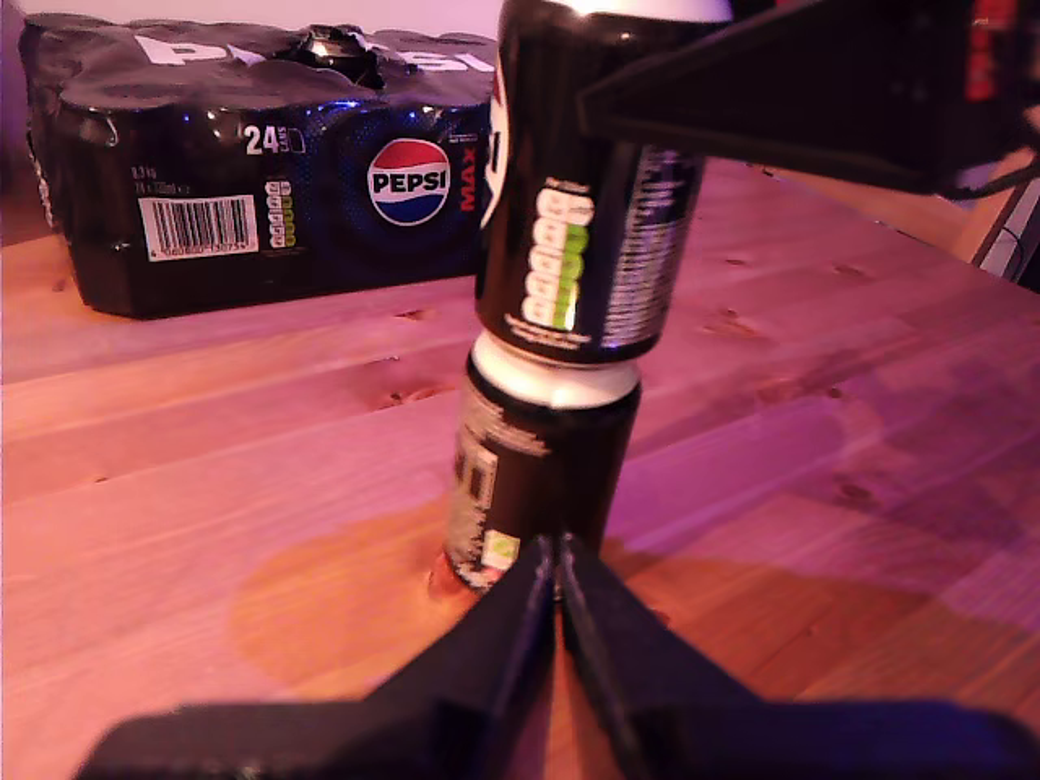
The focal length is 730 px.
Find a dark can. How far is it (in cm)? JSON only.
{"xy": [543, 431], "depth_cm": 23.5}
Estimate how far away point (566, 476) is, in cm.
24.6
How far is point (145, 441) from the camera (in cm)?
34.6
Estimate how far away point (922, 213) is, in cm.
84.9
